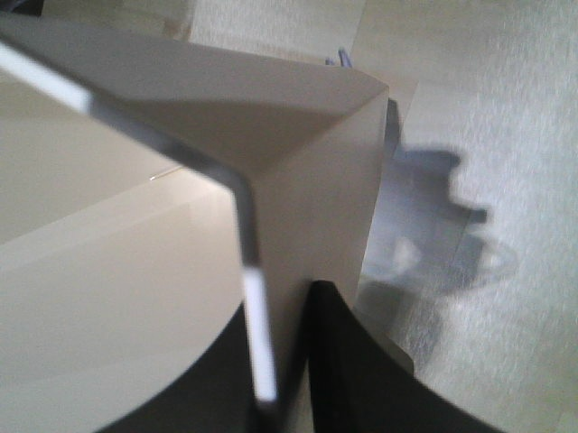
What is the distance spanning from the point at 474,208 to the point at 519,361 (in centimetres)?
23.8

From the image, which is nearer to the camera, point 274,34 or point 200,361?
point 200,361

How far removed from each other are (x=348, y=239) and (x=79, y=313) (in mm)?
217

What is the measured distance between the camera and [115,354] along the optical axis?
0.921 ft

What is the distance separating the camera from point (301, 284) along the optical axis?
10.3 centimetres

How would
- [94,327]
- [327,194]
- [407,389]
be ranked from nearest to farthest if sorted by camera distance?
[407,389]
[327,194]
[94,327]

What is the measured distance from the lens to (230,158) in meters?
0.071

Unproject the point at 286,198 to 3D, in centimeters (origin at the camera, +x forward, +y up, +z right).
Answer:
(8.3, 0.1, -0.1)

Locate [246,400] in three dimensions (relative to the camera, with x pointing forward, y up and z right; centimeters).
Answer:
(6.5, -2.9, -0.7)

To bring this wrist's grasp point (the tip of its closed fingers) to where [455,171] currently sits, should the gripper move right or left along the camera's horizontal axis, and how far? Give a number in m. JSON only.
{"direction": "right", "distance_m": 0.247}

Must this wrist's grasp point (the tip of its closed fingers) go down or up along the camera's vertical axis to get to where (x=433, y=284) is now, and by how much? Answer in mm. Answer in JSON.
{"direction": "down", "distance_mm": 96}

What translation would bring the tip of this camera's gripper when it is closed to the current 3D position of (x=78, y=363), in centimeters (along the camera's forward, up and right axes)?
(14.9, -6.7, -12.8)

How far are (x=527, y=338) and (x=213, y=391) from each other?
2.422 feet

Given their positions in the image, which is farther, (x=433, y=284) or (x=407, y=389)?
(x=433, y=284)

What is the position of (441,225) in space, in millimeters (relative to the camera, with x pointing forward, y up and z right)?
(674, -35, 226)

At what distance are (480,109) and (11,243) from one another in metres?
0.610

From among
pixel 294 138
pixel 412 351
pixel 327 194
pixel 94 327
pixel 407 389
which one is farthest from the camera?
pixel 412 351

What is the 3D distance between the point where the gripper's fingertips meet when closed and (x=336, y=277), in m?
0.058

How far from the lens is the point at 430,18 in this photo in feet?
2.219

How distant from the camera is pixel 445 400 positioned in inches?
2.60

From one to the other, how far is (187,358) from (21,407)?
0.159 m

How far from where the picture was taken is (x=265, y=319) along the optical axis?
84mm

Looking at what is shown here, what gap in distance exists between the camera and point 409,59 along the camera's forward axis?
736 mm

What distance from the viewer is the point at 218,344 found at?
3.30 inches

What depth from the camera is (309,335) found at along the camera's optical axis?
0.366ft

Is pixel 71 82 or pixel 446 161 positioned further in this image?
pixel 446 161

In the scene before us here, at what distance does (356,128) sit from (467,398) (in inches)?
39.77
